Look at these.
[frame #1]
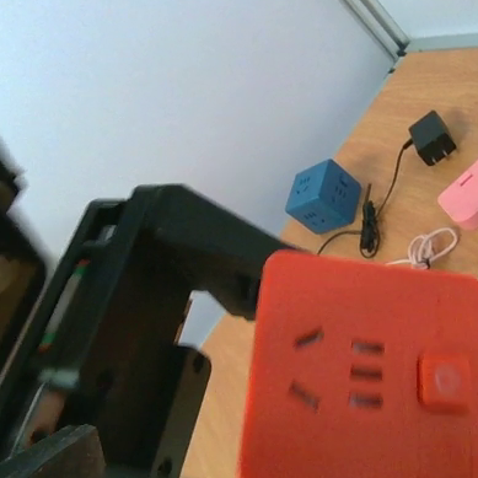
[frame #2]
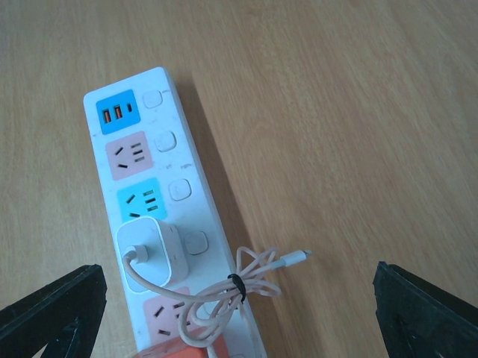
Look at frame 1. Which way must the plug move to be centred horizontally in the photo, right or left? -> left
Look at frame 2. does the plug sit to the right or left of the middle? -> left
